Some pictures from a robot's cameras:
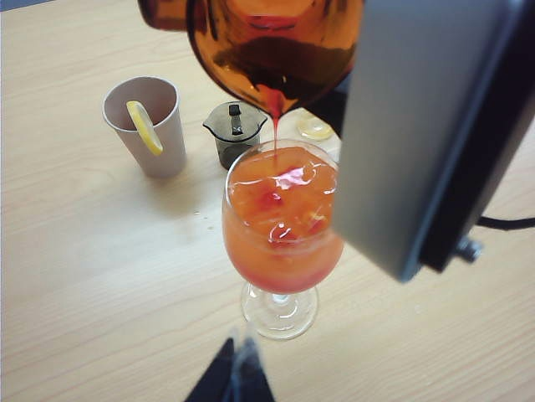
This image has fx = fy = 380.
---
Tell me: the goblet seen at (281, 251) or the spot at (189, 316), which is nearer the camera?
goblet seen at (281, 251)
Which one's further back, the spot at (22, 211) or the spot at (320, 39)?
spot at (22, 211)
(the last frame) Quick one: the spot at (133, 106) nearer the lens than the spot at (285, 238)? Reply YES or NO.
NO
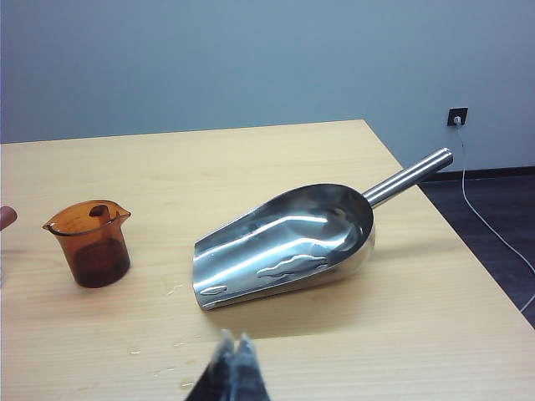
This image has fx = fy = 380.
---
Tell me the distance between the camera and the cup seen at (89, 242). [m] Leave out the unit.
0.327
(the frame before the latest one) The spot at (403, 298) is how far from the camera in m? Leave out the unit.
0.369
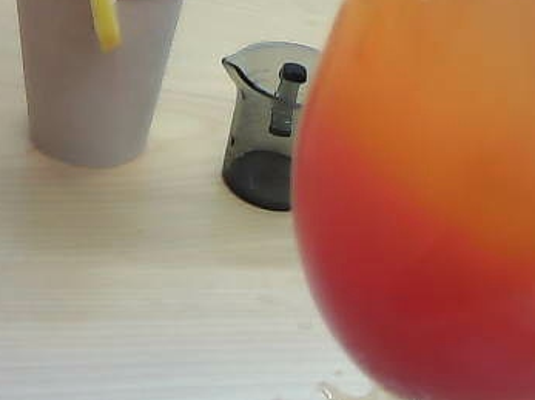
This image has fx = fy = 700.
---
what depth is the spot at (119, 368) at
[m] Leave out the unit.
0.250
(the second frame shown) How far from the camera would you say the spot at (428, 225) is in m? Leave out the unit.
0.405
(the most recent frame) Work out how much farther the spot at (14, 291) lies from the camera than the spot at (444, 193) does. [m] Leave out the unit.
0.179
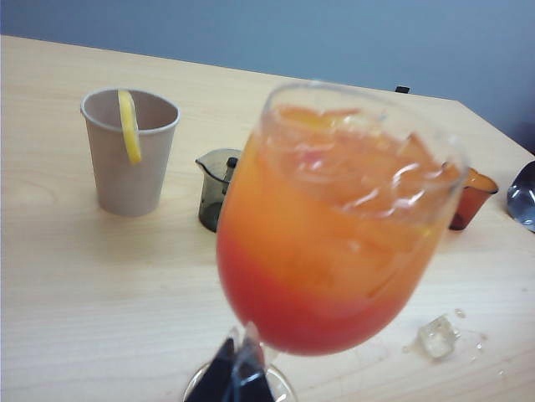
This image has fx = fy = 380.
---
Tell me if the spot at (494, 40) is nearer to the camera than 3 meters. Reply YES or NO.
YES
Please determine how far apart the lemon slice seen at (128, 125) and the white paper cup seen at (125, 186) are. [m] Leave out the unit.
0.078
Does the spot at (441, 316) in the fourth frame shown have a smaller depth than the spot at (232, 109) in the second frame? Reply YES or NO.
YES
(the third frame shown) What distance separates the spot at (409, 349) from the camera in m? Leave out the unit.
0.105
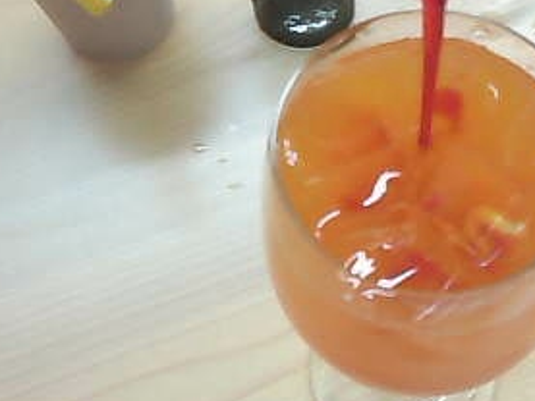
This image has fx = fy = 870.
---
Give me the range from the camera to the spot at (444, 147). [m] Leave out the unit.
0.168
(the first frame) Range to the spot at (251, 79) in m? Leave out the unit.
0.140
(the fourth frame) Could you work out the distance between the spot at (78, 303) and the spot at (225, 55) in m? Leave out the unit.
1.750
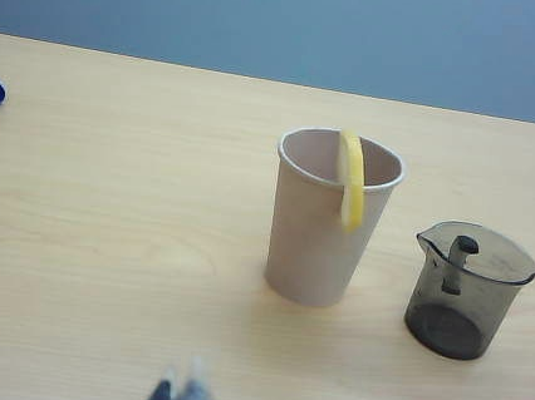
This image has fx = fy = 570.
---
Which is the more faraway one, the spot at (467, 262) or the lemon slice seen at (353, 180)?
spot at (467, 262)
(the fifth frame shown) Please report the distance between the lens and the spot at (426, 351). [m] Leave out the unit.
0.170
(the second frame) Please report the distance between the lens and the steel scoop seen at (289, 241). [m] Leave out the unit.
0.359
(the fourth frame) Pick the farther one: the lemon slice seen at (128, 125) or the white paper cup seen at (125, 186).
white paper cup
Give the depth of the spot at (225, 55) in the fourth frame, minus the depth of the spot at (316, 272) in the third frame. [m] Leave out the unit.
1.714
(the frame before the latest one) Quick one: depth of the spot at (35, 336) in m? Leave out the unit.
0.376
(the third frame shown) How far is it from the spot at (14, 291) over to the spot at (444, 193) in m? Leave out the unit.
0.215
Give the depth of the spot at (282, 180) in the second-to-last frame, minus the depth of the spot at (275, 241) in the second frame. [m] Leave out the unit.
-0.189
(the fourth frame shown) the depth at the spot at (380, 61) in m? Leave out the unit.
2.114
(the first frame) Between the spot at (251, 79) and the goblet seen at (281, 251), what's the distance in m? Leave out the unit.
0.083
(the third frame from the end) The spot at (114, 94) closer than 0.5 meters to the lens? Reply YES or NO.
YES
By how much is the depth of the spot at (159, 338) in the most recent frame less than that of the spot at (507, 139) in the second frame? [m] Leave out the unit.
1.715
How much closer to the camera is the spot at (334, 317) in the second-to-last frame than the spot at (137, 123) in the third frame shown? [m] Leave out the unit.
0.151
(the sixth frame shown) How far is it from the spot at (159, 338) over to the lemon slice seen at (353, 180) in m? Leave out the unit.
0.137
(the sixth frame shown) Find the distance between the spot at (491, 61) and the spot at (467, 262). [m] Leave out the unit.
0.429
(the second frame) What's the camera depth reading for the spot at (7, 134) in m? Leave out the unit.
1.811
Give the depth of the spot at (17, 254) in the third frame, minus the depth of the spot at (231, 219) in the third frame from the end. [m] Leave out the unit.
0.157
